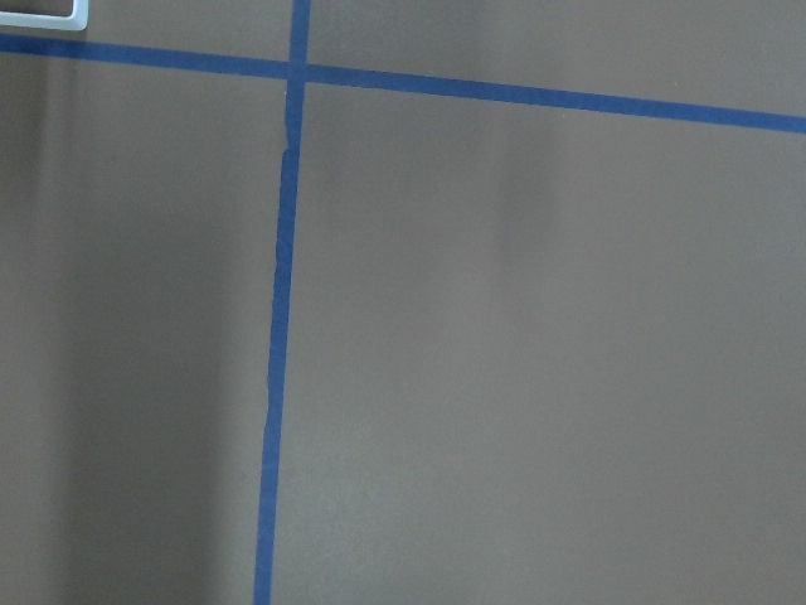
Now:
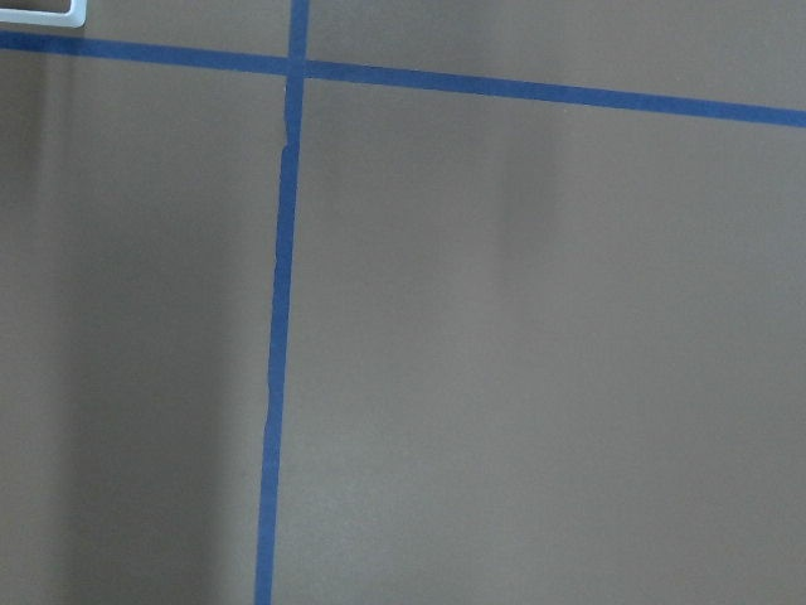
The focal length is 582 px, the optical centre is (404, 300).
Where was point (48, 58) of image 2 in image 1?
[49, 61]
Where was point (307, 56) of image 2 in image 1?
[308, 60]
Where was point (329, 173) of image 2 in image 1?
[329, 176]
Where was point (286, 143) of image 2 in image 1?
[287, 146]
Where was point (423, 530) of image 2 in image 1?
[422, 532]
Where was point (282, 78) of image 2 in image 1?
[283, 82]
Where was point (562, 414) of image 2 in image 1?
[560, 416]
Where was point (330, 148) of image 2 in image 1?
[330, 151]
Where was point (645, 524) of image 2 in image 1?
[642, 527]
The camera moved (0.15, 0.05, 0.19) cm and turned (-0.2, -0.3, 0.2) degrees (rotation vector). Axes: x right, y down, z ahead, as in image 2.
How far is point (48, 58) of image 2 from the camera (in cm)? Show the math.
In image 1: (49, 61)
Lens distortion: small
Without the rotation = (49, 61) rotated by (0.2, 0.3, -0.2) degrees = (52, 61)
Shift in x = 52 - 48 = 4 px, too small to triangulate
Depth by eye ~ 31.3 cm
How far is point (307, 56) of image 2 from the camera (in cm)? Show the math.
In image 1: (308, 60)
Lens distortion: small
Without the rotation = (308, 60) rotated by (0.2, 0.3, -0.2) degrees = (310, 58)
Shift in x = 310 - 307 = 3 px, too small to triangulate
Depth by eye ~ 32.5 cm
